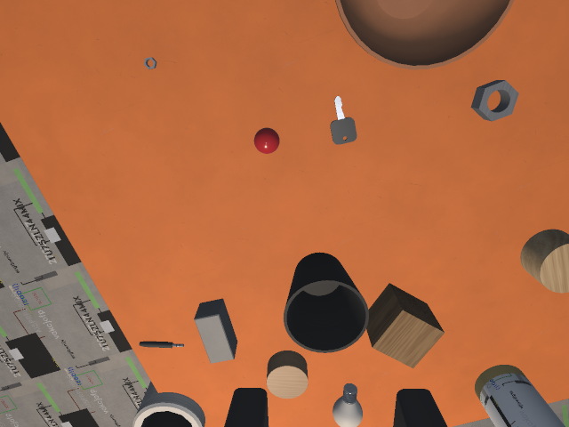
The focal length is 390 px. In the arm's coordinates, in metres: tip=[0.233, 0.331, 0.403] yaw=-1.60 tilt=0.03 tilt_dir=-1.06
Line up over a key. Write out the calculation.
Key: at (342, 126)
Going straight down, the gripper lands at: (298, 169)
Gap right in the image ≈ 0.043 m
Gap up in the image ≈ 0.042 m
Image right, in the arm's axes = (cos(yaw), sin(yaw)) = (cos(-1.60), sin(-1.60)) = (-0.029, -1.000)
Image up, in the arm's axes = (-sin(yaw), cos(yaw)) = (1.000, -0.029)
Move = gap right · image right + gap up · image up = 0.043 · (-0.029, -1.000) + 0.042 · (1.000, -0.029) = (0.041, -0.044) m
Goal = tip + move = (0.233, 0.331) + (0.041, -0.044) = (0.274, 0.287) m
Length of the move = √(0.041² + (-0.044)²) = 0.060 m
Lined up already (within 0.02 m)? 0.060 ≥ 0.02, so no
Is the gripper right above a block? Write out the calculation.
Block: at (402, 326)
Going straight down, the gripper lands at: (298, 169)
Gap right in the image ≈ 0.104 m
Gap up in the image ≈ -0.155 m
Image right, in the arm's axes = (cos(yaw), sin(yaw)) = (cos(-1.60), sin(-1.60)) = (-0.029, -1.000)
Image up, in the arm's axes = (-sin(yaw), cos(yaw)) = (1.000, -0.029)
Move = gap right · image right + gap up · image up = 0.104 · (-0.029, -1.000) + (-0.155) · (1.000, -0.029) = (-0.158, -0.100) m
Goal = tip + move = (0.233, 0.331) + (-0.158, -0.100) = (0.075, 0.231) m
Length of the move = √((-0.158)² + (-0.100)²) = 0.187 m
Lined up (within 0.02 m)? 0.187 ≥ 0.02, so no
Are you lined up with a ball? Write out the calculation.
Ball: at (267, 140)
Going straight down, the gripper lands at: (298, 169)
Gap right in the image ≈ -0.030 m
Gap up in the image ≈ 0.034 m
Image right, in the arm's axes = (cos(yaw), sin(yaw)) = (cos(-1.60), sin(-1.60)) = (-0.029, -1.000)
Image up, in the arm's axes = (-sin(yaw), cos(yaw)) = (1.000, -0.029)
Move = gap right · image right + gap up · image up = -0.030 · (-0.029, -1.000) + 0.034 · (1.000, -0.029) = (0.035, 0.029) m
Goal = tip + move = (0.233, 0.331) + (0.035, 0.029) = (0.268, 0.360) m
Length of the move = √(0.035² + 0.029²) = 0.045 m
Lined up (within 0.02 m)? 0.045 ≥ 0.02, so no
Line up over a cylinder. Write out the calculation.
Cylinder: at (287, 374)
Going straight down, the gripper lands at: (298, 169)
Gap right in the image ≈ -0.016 m
Gap up in the image ≈ -0.240 m
Image right, in the arm's axes = (cos(yaw), sin(yaw)) = (cos(-1.60), sin(-1.60)) = (-0.029, -1.000)
Image up, in the arm's axes = (-sin(yaw), cos(yaw)) = (1.000, -0.029)
Move = gap right · image right + gap up · image up = -0.016 · (-0.029, -1.000) + (-0.240) · (1.000, -0.029) = (-0.240, 0.023) m
Goal = tip + move = (0.233, 0.331) + (-0.240, 0.023) = (-0.007, 0.354) m
Length of the move = √((-0.240)² + 0.023²) = 0.241 m
Lined up already (within 0.02 m)? 0.241 ≥ 0.02, so no
